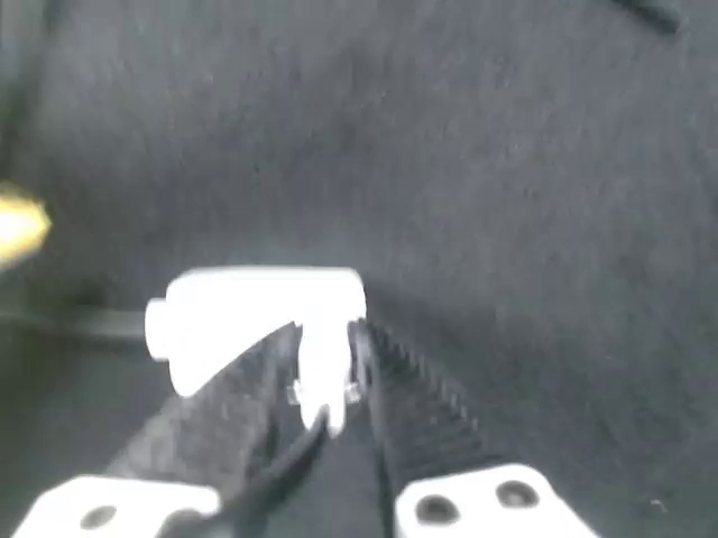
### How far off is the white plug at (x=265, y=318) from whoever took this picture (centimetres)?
About 12.8 centimetres from the camera.

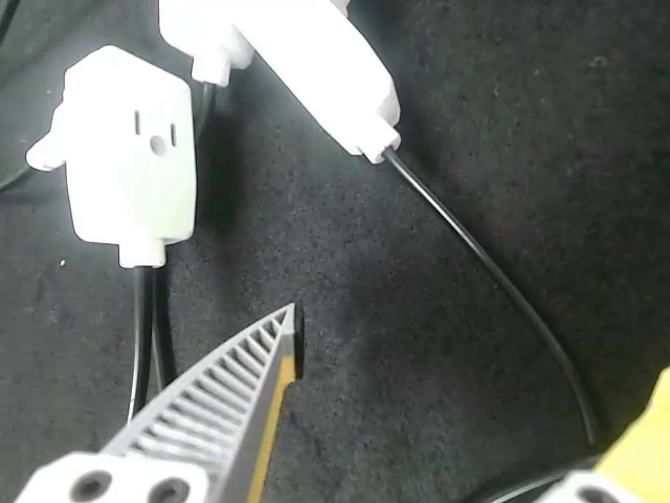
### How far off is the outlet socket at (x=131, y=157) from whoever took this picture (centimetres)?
About 12.3 centimetres from the camera.

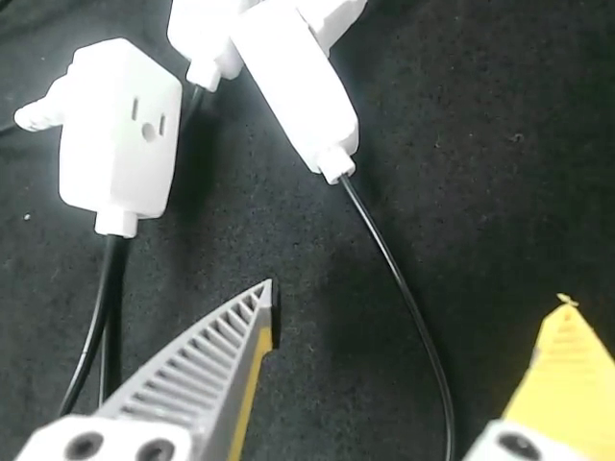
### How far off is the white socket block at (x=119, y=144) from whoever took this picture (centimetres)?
About 12.7 centimetres from the camera.

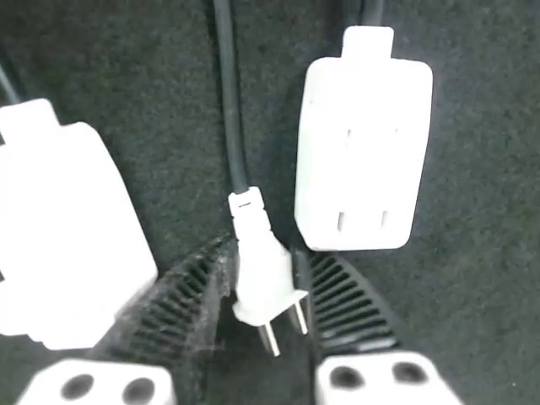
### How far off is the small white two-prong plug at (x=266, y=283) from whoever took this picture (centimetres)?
About 11.5 centimetres from the camera.

